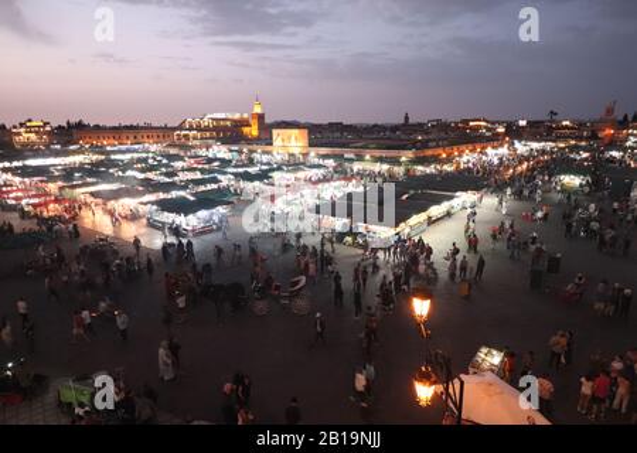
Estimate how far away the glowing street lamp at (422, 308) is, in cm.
525.8
